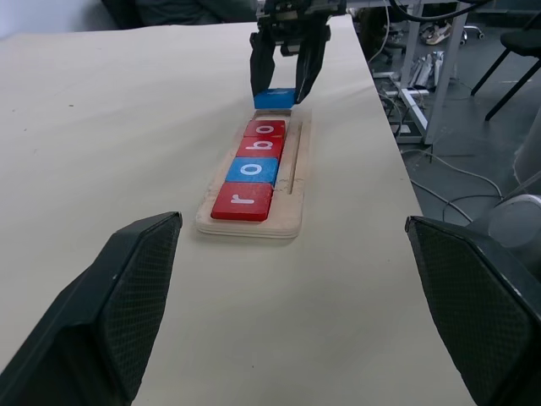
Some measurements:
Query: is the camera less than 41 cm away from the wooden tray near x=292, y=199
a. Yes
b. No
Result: a.
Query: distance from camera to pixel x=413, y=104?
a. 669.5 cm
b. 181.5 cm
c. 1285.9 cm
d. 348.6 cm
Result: b.
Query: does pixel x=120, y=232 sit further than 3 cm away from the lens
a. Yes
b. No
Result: a.
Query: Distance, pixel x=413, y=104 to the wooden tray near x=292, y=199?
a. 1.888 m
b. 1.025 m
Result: a.
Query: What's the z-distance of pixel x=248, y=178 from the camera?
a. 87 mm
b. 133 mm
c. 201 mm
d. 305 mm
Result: c.
